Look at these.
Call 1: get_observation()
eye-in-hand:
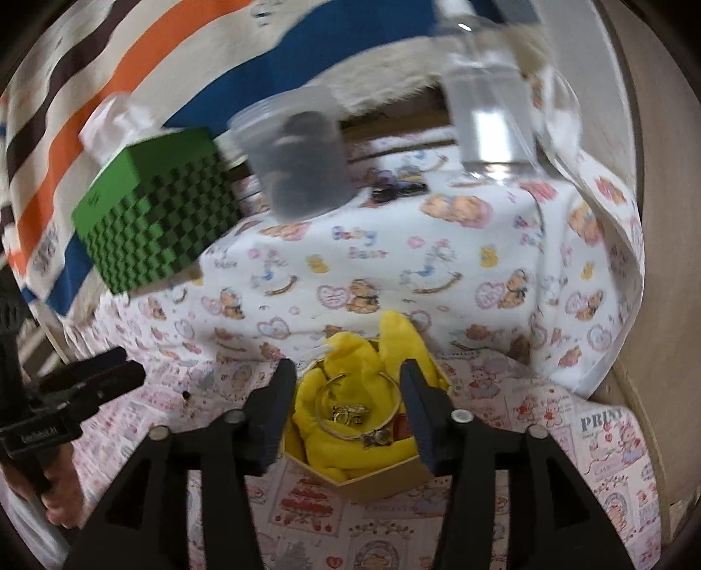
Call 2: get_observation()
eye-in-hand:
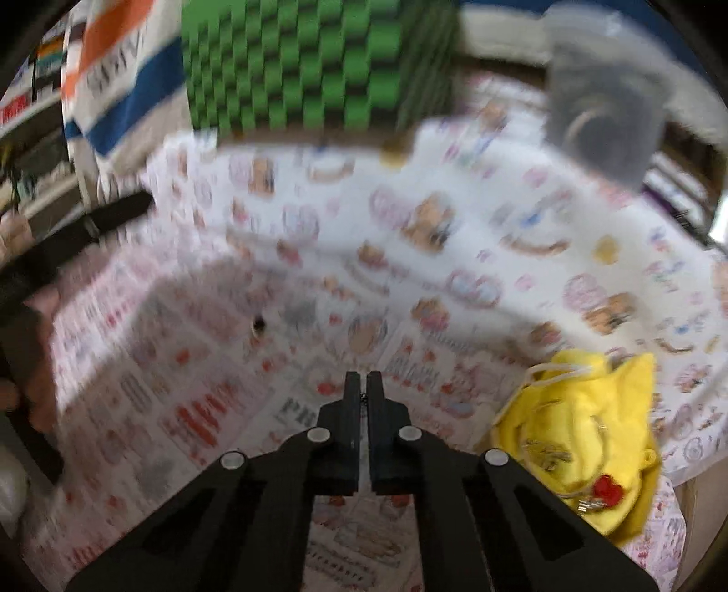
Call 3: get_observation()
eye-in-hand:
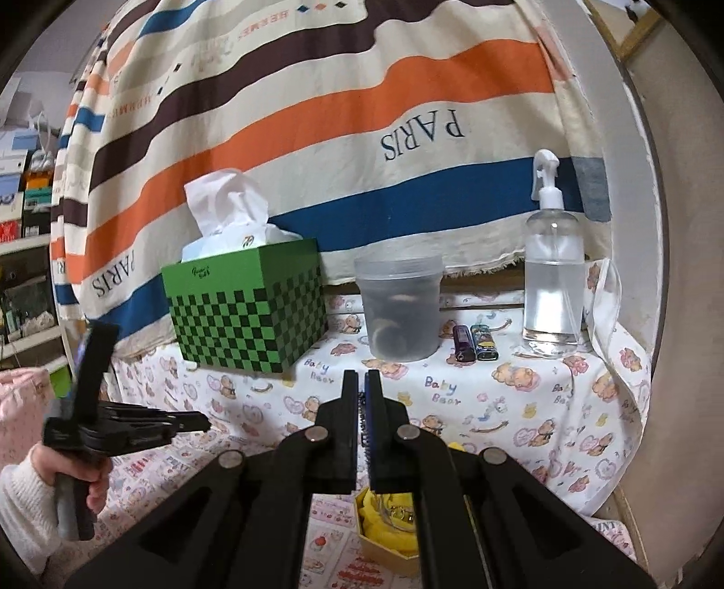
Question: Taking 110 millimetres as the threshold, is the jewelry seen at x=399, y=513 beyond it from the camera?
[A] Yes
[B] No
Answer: [A]

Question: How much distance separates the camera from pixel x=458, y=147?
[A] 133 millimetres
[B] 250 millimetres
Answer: [B]

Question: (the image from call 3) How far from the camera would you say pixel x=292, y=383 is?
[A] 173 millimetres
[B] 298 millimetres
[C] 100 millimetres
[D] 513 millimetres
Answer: [B]

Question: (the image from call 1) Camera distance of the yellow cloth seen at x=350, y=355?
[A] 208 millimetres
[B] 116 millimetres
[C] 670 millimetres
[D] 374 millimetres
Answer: [A]

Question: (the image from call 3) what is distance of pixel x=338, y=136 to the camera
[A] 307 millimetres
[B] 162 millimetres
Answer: [A]

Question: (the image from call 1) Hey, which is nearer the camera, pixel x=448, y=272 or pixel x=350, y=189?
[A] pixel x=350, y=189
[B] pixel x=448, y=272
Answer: [B]

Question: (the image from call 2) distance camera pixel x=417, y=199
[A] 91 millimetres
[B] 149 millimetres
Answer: [B]

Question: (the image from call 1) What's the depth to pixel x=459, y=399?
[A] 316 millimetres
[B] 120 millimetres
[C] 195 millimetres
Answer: [C]

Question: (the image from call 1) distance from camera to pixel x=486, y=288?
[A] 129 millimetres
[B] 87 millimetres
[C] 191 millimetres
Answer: [C]

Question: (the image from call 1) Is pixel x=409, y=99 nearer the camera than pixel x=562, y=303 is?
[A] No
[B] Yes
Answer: [A]

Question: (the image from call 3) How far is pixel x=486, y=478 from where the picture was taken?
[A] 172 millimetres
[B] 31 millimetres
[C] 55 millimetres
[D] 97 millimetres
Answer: [C]

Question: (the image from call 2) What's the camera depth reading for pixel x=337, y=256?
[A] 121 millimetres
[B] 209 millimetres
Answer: [B]

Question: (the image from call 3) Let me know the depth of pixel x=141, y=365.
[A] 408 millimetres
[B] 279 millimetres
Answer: [A]

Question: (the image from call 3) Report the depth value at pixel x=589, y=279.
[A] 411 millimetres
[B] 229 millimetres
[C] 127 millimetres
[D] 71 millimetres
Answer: [B]

